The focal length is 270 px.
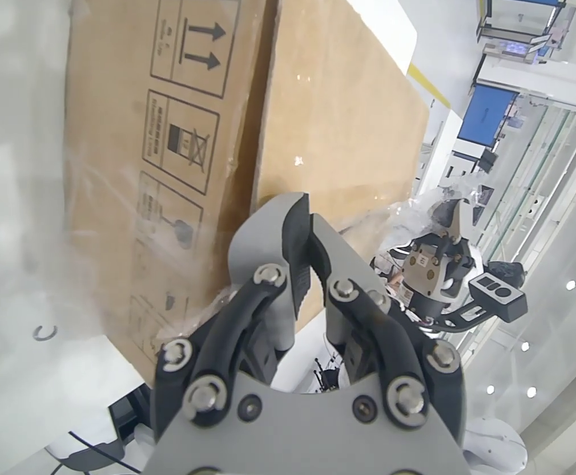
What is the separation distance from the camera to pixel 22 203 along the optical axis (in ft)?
0.624

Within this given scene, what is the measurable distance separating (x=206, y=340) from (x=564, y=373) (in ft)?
24.288

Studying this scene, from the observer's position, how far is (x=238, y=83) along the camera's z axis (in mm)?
95

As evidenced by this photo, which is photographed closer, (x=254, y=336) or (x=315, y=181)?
(x=254, y=336)

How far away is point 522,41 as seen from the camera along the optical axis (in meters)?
3.849

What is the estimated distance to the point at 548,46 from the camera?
12.332ft

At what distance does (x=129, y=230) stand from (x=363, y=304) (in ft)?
0.478

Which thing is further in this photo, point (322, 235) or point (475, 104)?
point (475, 104)

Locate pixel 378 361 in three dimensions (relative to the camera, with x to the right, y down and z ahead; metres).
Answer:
(0.022, 0.031, 0.068)

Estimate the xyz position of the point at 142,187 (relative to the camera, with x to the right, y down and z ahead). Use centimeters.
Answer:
(-7.7, -2.6, 14.7)

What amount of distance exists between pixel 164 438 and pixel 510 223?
723.1cm

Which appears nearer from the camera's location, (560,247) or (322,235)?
(322,235)

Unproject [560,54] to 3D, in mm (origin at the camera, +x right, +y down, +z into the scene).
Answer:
(4664, -3128, 3779)

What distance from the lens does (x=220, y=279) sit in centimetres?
12.8

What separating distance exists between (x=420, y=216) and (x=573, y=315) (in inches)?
272.95

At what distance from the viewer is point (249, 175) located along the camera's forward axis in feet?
0.373

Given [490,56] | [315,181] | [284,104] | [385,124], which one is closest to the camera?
[284,104]

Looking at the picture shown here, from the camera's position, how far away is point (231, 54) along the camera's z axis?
3.70 inches

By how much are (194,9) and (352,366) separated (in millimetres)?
142

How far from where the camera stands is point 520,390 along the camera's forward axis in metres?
5.166

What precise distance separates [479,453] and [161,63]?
775 mm

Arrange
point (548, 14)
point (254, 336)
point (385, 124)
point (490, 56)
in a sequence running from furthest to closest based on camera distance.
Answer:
point (490, 56), point (548, 14), point (385, 124), point (254, 336)

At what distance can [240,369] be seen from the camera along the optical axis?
0.252 feet
